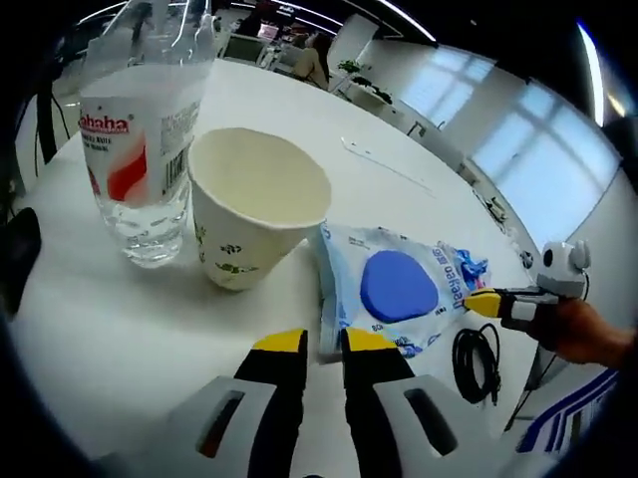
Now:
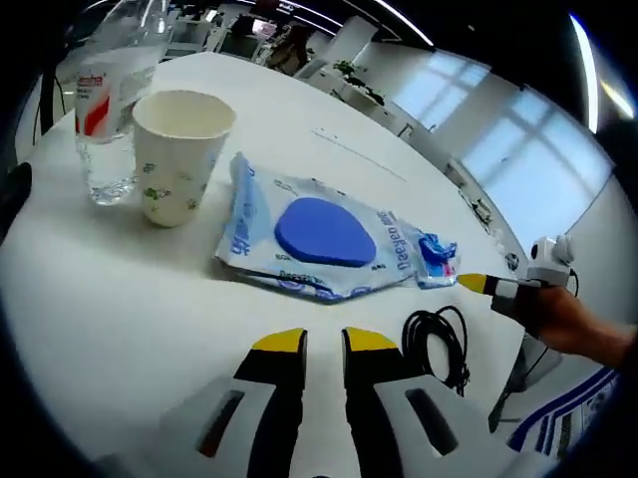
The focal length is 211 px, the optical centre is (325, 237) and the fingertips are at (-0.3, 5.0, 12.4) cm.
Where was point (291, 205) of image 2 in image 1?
[368, 263]
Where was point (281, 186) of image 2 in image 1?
[355, 243]
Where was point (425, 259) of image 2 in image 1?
[463, 280]
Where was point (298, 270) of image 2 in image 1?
[389, 335]
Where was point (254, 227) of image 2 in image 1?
[345, 298]
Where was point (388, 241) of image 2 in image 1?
[445, 281]
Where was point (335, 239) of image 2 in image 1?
[409, 292]
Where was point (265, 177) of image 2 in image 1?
[339, 236]
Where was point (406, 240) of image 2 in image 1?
[458, 276]
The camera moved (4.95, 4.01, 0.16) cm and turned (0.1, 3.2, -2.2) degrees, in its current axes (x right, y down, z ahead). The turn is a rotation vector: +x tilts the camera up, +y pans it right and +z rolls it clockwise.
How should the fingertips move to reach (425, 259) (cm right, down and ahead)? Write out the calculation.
Match in image 1: (463, 280)
Lens distortion: too large to triangulate
Estimated depth ~ 27.6 cm
Right of the camera ~ 14.2 cm
Down from the camera ~ 3.1 cm
Offset = (right, down, depth) - fingertips = (14.2, 3.1, 27.6) - (-0.3, 5.0, 12.4) = (14.5, -1.9, 15.2) cm
Is that point where the fingertips would close? no
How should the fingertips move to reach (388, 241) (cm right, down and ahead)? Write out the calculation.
Match in image 1: (445, 281)
Lens distortion: too large to triangulate
Estimated depth ~ 24.0 cm
Right of the camera = (x - centre x) * depth / focal length = (388 - 325) * 24.0 / 211 = 7.2 cm
Down from the camera = (y - centre y) * depth / focal length = (241 - 237) * 24.0 / 211 = 0.5 cm
Offset = (right, down, depth) - fingertips = (7.2, 0.5, 24.0) - (-0.3, 5.0, 12.4) = (7.5, -4.5, 11.6) cm
Is that point where the fingertips would close? no
